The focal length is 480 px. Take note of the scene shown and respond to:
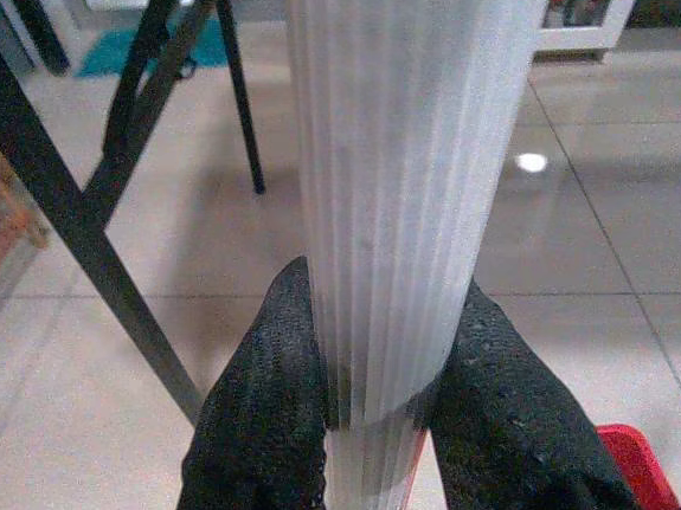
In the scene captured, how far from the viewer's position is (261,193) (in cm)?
110.8

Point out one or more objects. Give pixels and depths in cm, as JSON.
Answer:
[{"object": "broom pole", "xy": [404, 200], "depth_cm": 5.3}]

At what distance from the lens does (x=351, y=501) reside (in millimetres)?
104

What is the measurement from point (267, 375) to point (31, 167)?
38.1 cm

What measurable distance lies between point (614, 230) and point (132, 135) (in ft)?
3.042

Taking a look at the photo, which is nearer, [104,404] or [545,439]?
[545,439]

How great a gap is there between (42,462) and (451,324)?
90.5 centimetres

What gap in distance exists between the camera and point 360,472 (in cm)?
9.2

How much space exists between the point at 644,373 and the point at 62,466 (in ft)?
3.135

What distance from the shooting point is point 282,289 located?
8.0 cm

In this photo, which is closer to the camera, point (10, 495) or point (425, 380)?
point (425, 380)

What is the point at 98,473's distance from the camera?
0.737 m

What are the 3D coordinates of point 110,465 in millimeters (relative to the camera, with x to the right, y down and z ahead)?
(-361, 331, 743)

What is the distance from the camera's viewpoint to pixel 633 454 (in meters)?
0.618

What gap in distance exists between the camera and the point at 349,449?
0.084 meters

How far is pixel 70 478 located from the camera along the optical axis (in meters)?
0.735

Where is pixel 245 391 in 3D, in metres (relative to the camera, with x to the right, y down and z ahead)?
(-0.012, 0.018, 0.063)

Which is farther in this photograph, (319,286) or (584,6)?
(584,6)
